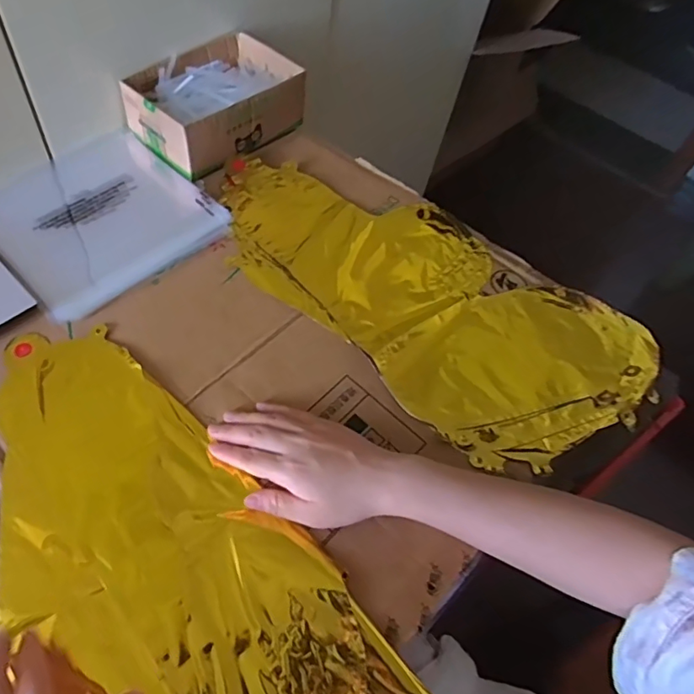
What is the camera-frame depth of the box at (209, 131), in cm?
64.0
